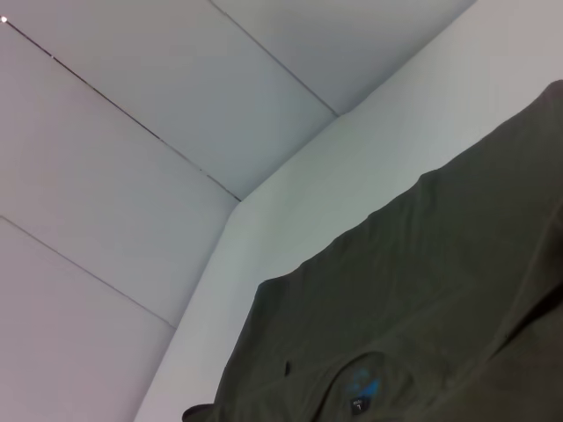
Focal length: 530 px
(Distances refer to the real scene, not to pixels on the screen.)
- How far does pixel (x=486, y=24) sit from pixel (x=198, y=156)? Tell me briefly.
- The distance from pixel (x=198, y=156) to pixel (x=486, y=24) is 71.6 cm.
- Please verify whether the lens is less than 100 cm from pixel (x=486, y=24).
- Yes
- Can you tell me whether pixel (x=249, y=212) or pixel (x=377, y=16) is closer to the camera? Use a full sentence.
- Of pixel (x=249, y=212) and pixel (x=377, y=16), the camera is closer to pixel (x=377, y=16).
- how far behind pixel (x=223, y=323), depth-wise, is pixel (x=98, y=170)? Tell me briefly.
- The range offset of pixel (x=98, y=170) beyond pixel (x=223, y=323) is 25.4 cm.
